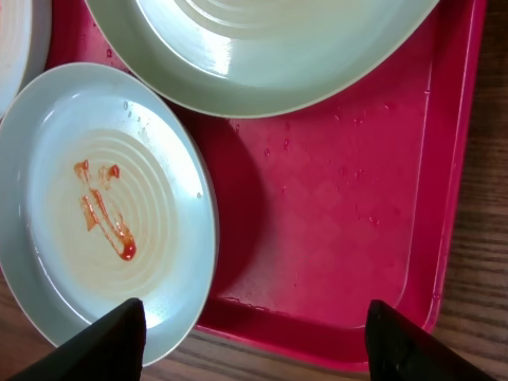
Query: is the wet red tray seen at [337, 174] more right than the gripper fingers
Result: yep
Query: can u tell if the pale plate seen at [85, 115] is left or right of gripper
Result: From what I can see, left.
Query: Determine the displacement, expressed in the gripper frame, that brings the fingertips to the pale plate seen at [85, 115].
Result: Go 107 millimeters left, 24 millimeters up and 141 millimeters forward.
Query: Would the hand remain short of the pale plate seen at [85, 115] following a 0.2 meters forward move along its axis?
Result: nope
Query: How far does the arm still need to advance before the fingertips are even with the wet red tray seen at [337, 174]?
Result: Roughly 83 millimeters.
